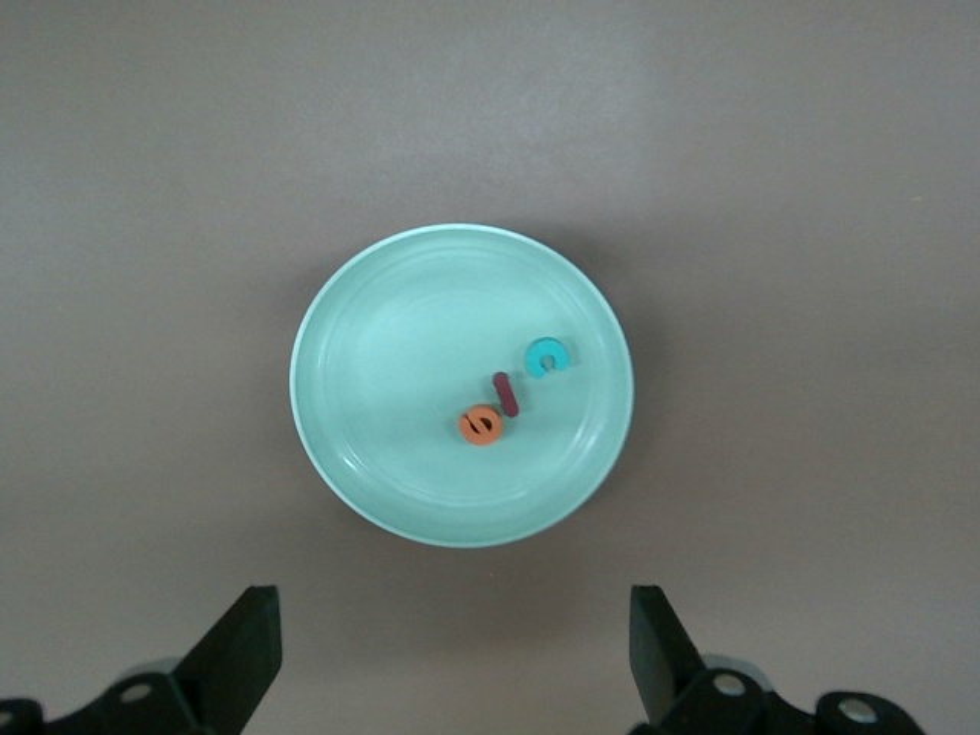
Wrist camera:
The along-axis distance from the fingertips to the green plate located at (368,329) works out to 19.0 centimetres.
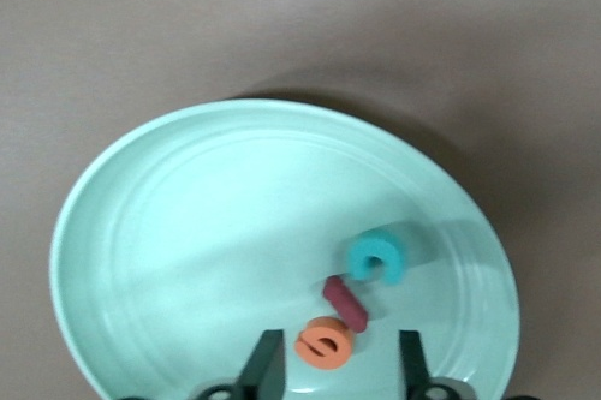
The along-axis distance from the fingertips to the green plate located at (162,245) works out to 4.5 centimetres.
